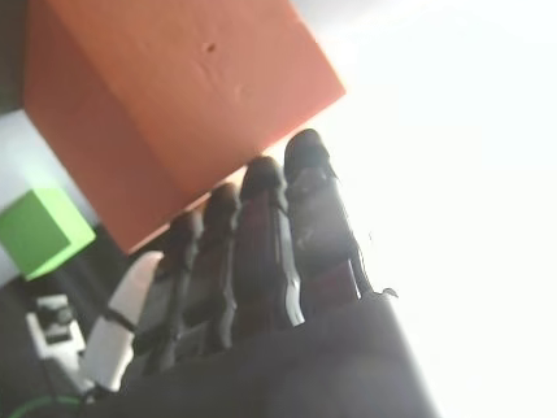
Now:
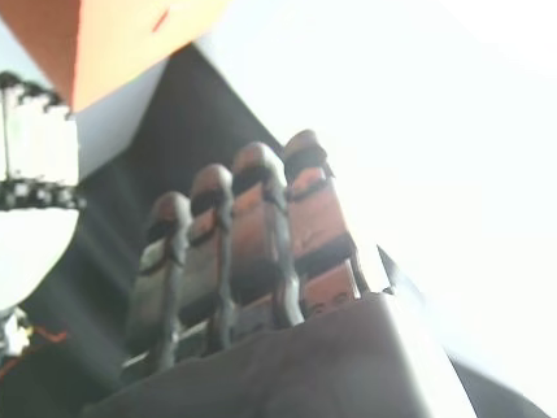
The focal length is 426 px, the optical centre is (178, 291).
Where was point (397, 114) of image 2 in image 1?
[374, 212]
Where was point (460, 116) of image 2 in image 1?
[429, 219]
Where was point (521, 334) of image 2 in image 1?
[480, 409]
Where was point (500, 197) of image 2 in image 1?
[463, 290]
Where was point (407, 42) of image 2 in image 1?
[385, 154]
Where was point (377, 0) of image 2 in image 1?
[360, 117]
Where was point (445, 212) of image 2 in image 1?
[414, 298]
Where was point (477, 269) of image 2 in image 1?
[441, 349]
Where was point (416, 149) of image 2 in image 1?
[389, 243]
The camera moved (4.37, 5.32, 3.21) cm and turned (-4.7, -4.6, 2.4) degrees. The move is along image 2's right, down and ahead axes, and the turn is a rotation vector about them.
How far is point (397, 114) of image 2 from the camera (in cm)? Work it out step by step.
In image 1: (374, 212)
Lens distortion: small
Corrected for the turn = (374, 212) rotated by (4.7, 4.6, -2.4) degrees = (417, 162)
Parallax in y = 162 − 114 = 48 px
Pixels from centre = 162 − 291 = -129 px
Depth = (focal length × move down − pixels from centre × move ahead) ÷ parallax = (426 × 5.32 − (-129) × 3.21) ÷ 48 = (2266.32 − (-414.09)) ÷ 48 = 2680.41 ÷ 48 = 55.8 cm
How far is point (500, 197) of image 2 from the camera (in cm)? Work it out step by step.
In image 1: (463, 290)
Lens distortion: small
Corrected for the turn = (463, 290) rotated by (4.7, 4.6, -2.4) degrees = (516, 240)
Parallax in y = 240 − 197 = 43 px
Pixels from centre = 240 − 291 = -51 px
Depth = (focal length × move down − pixels from centre × move ahead) ÷ parallax = (426 × 5.32 − (-51) × 3.21) ÷ 43 = (2266.32 − (-163.71)) ÷ 43 = 2430.03 ÷ 43 = 56.5 cm
